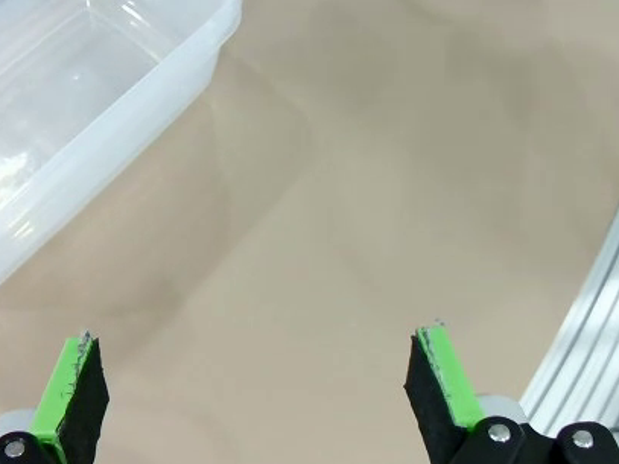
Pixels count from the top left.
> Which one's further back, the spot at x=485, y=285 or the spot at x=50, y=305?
spot at x=485, y=285
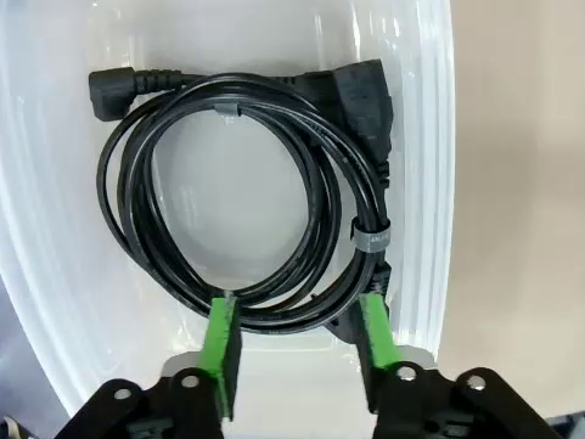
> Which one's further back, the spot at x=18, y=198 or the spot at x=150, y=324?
spot at x=150, y=324
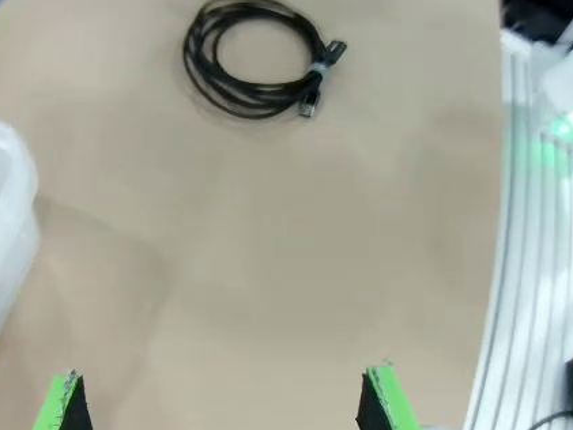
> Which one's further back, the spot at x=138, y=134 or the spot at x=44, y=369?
spot at x=138, y=134
